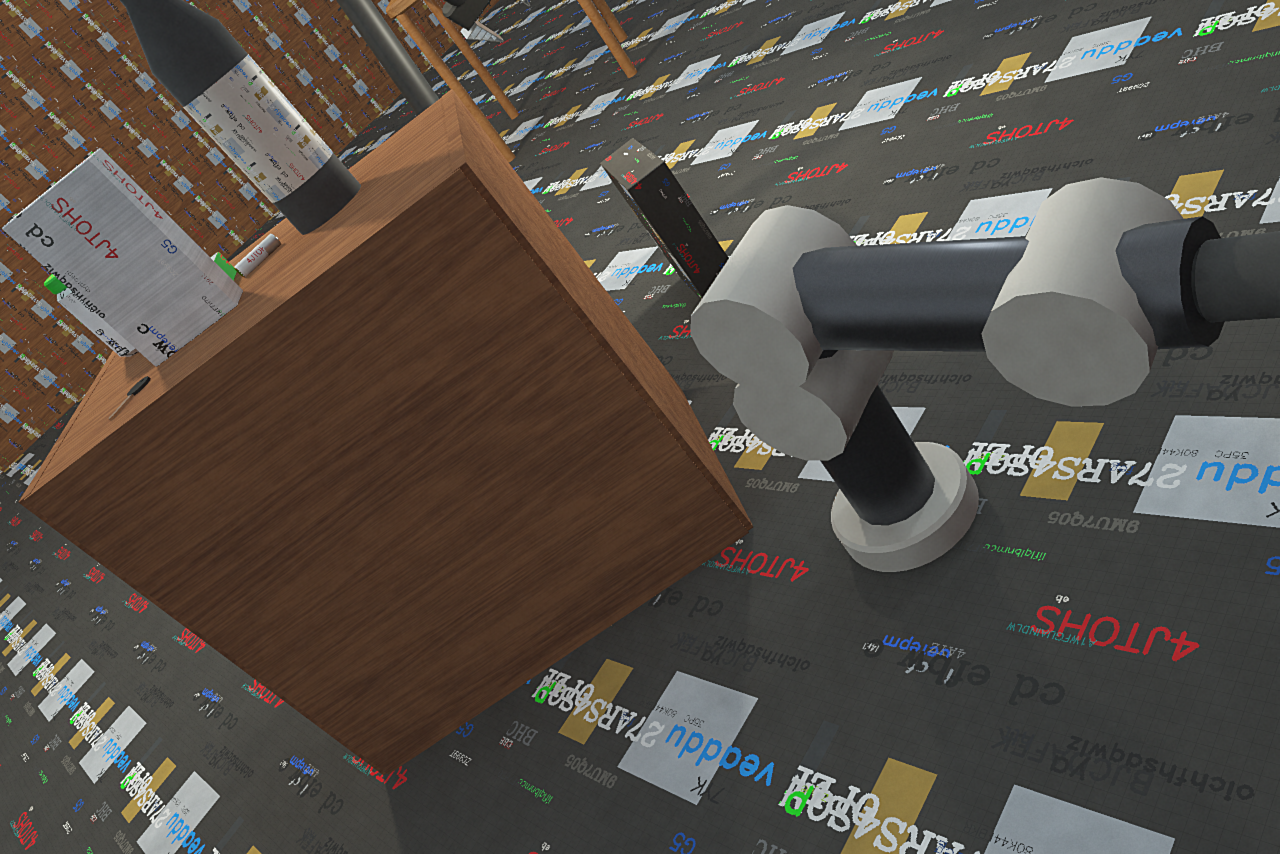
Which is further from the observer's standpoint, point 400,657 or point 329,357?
point 400,657

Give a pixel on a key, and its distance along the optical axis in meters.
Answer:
(131,394), 0.905 meters

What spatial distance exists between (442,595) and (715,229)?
0.832 metres

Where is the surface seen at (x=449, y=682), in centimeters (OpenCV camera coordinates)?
(-19.8, 26.6, 105.1)

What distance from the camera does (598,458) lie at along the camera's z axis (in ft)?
3.141

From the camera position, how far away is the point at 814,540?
3.186 feet

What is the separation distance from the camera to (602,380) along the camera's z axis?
91.9 cm

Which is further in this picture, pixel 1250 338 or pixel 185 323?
pixel 185 323

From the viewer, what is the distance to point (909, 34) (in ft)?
5.594

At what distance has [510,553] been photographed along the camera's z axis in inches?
38.94

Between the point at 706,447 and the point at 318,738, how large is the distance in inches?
23.32

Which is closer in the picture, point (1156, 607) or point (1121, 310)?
point (1121, 310)

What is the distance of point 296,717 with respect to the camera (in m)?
1.287

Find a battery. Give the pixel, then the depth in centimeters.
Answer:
[257,255], 99.7 centimeters

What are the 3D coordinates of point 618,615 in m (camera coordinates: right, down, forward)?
(-0.022, 0.196, 1.052)

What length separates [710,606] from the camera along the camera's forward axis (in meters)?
0.990

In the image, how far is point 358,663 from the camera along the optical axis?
101.6cm

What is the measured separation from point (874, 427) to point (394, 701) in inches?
22.63

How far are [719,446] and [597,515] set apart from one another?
237mm
